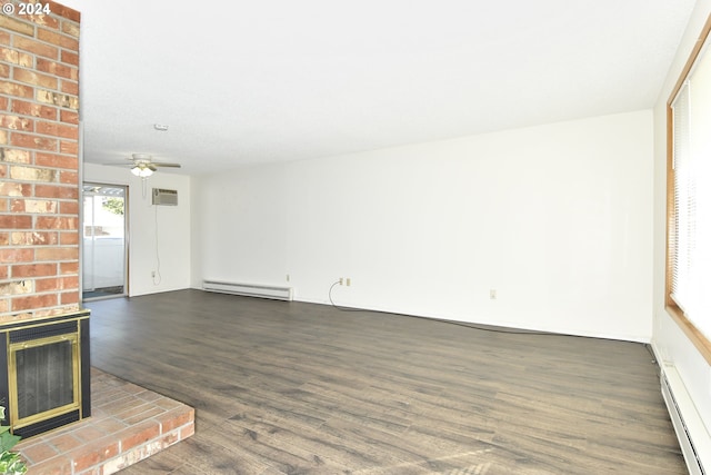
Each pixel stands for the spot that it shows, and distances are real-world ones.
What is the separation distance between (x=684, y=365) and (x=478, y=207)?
291 centimetres

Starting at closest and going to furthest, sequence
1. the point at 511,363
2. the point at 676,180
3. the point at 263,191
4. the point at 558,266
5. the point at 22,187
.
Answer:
the point at 22,187
the point at 676,180
the point at 511,363
the point at 558,266
the point at 263,191

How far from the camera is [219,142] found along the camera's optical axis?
5.33 m

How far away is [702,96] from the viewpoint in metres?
2.23

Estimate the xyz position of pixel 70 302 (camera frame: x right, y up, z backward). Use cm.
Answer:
(-153, -35, -213)

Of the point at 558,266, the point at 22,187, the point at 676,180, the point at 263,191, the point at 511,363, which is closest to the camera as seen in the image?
the point at 22,187

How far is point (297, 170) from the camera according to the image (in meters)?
6.79

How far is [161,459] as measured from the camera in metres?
2.08

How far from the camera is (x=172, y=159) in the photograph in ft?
21.3

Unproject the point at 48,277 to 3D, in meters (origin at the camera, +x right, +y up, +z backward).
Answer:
(-1.58, -0.21, -2.04)

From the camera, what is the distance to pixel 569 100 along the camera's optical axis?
12.3 ft

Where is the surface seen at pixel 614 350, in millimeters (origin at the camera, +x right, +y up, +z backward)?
(2536, -1108, -3883)

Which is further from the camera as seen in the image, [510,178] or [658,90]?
[510,178]

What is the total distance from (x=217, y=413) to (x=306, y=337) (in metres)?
1.91

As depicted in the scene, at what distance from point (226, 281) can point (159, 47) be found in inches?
223

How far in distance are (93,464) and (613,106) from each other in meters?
4.93

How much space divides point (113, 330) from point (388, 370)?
347 centimetres

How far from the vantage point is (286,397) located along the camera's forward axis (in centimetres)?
284

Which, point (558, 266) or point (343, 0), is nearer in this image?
point (343, 0)

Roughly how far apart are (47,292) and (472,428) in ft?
8.10

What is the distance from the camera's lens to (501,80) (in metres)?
3.22

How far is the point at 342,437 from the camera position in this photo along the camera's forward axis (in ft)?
7.49

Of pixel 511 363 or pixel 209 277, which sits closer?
pixel 511 363
